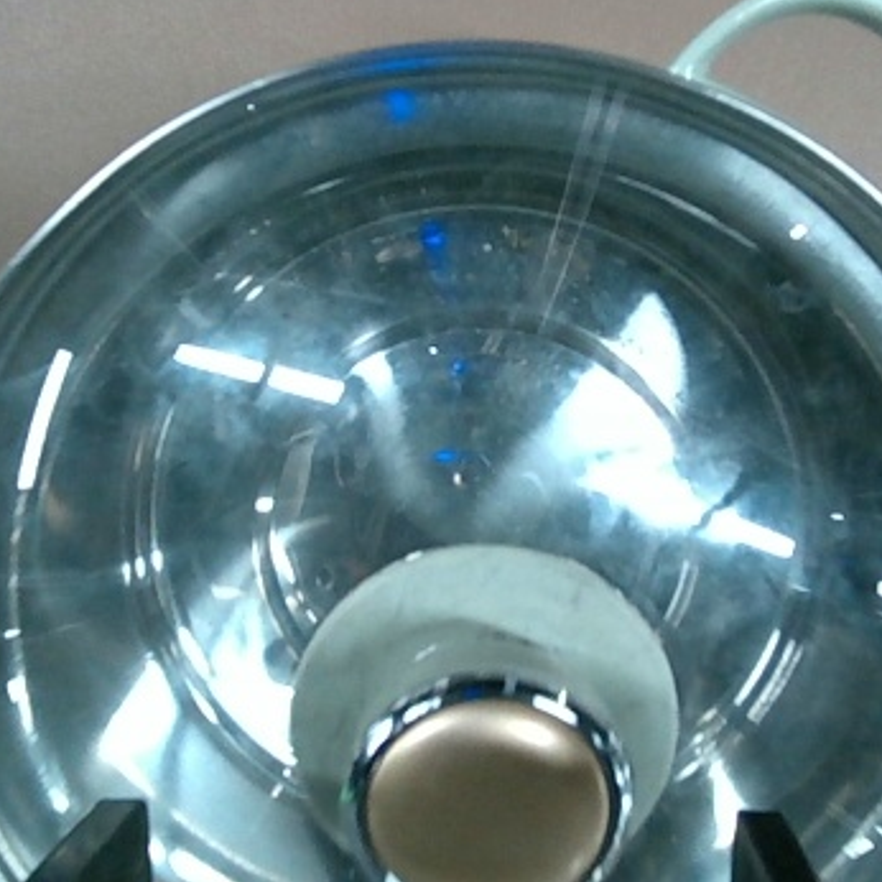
Leaving out the nearer of the lid and the round metallic knob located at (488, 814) to the camera, is the round metallic knob the one left?
a) no
b) yes
a)
If the round metallic knob and the lid swapped places, would the round metallic knob end up closer to the camera than it is now?
a) yes
b) no
b)
